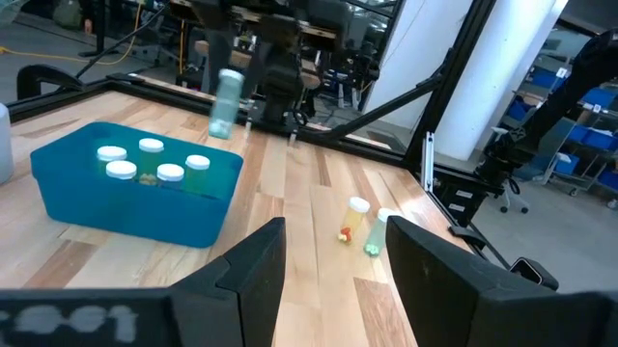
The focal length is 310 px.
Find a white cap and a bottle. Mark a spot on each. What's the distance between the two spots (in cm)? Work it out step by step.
White cap: pixel (121, 169), depth: about 31.3 cm
Bottle: pixel (230, 77), depth: about 30.1 cm
Offset across the image: about 14.4 cm
Depth offset = 31.3 - 30.1 = 1.2 cm
Straight-line distance = sqrt(offset across the image^2 + depth offset^2) = sqrt(14.4^2 + 1.2^2) = 14.4 cm
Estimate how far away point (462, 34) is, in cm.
68.5
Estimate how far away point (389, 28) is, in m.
3.61
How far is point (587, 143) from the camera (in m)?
4.24
